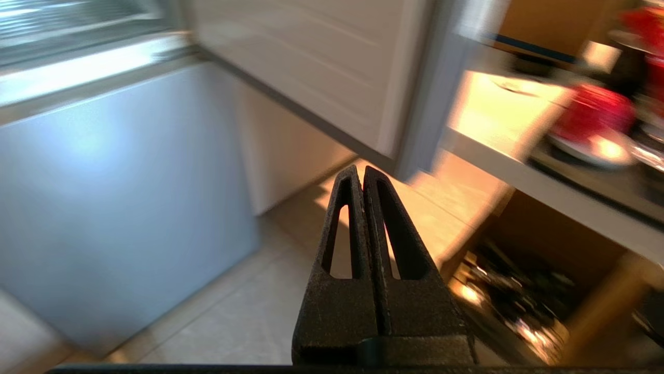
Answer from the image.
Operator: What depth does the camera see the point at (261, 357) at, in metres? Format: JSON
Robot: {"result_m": 1.028}
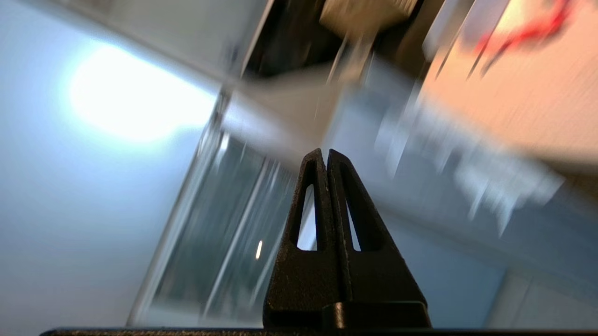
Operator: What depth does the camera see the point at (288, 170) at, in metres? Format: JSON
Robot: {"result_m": 0.860}
